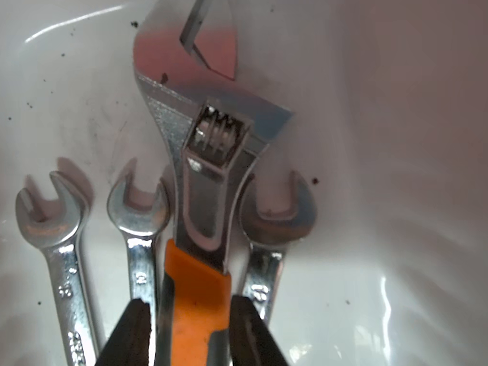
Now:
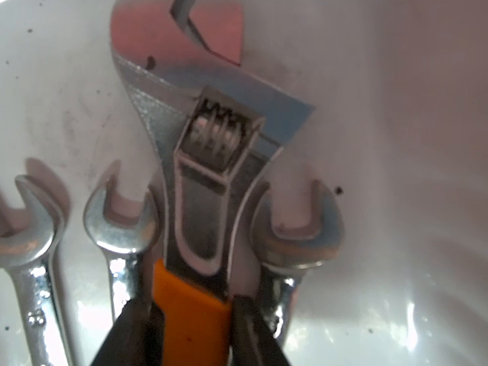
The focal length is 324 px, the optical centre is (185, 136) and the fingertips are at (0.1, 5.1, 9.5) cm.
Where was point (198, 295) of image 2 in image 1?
[202, 266]
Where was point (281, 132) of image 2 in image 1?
[267, 133]
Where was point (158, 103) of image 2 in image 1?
[170, 110]
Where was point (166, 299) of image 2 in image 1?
[175, 271]
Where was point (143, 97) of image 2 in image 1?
[158, 105]
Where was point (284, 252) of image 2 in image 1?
[269, 231]
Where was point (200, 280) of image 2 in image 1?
[203, 254]
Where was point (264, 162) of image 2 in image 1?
[254, 157]
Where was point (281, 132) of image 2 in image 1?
[267, 132]
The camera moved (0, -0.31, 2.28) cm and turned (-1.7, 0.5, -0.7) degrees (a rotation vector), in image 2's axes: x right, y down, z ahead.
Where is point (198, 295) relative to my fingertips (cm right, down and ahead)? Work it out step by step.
In image 1: (202, 266)
Lens distortion: small
With the camera's turn undone = (202, 266) rotated by (1.7, -0.5, 0.7) degrees = (197, 255)
Parallax in y = 255 - 295 = -40 px
Pixels from centre = 255 - 136 = 119 px
Depth = (focal length × move down - pixels from centre × move ahead) / parallax = (324 × (-0.31) - 119 × 2.28) / (-40) = (-100.44 - 271.32) / (-40) = -371.76 / (-40) = 9.3 cm
Right of the camera ≈ 0.4 cm
Down from the camera ≈ 4.2 cm
From the fingertips = (right, down, depth) - fingertips = (0.4, 4.2, 9.3) - (0.1, 5.1, 9.5) = (0.3, -0.9, -0.2) cm
Between the fingers? yes
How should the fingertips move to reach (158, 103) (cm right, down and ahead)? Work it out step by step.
In image 1: (170, 110)
Lens distortion: small
With the camera's turn undone = (170, 110) rotated by (1.7, -0.5, 0.7) degrees = (167, 100)
Parallax in x = 167 - 158 = 9 px, too small to triangulate
Depth ≈ 9.0 cm
Right of the camera = (x - centre x) × depth / focal length = (158 - 185) × 9.0 / 324 = -0.8 cm
Down from the camera = (y - centre y) × depth / focal length = (103 - 136) × 9.0 / 324 = -0.9 cm
From the fingertips = (right, down, depth) - fingertips = (-0.8, -0.9, 9.0) - (0.1, 5.1, 9.5) = (-0.9, -6.0, -0.5) cm
Between the fingers? no
